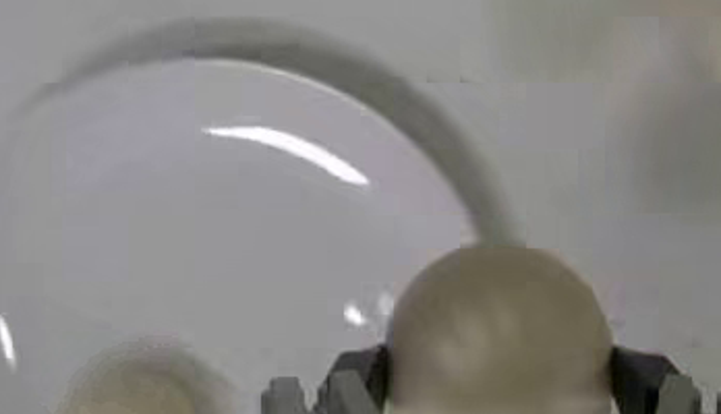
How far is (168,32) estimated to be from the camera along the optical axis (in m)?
0.396

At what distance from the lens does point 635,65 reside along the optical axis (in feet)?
1.300

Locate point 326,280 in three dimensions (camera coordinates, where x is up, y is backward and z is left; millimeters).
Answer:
(-43, -409, 18)

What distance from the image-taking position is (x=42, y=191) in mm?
397

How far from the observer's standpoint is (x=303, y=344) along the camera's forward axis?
1.364 feet

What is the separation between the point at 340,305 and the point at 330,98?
121 mm

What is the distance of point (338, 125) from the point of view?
38.5 centimetres

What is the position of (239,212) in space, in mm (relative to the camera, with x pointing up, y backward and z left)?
(-3, -404, 66)

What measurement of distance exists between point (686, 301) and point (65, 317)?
371 millimetres

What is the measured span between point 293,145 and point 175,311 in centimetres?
11.8

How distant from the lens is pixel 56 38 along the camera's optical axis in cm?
39.6

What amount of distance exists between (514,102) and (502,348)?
22.0 centimetres

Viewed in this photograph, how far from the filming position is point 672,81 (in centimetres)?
39.7

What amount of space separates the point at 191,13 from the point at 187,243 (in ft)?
0.418

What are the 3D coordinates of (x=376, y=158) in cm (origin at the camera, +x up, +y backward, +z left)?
(2.7, -38.9, -1.0)

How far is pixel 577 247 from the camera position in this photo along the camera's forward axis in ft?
1.343

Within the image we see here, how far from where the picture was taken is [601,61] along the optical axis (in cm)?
39.6

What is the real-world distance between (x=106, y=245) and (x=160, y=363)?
2.92 inches
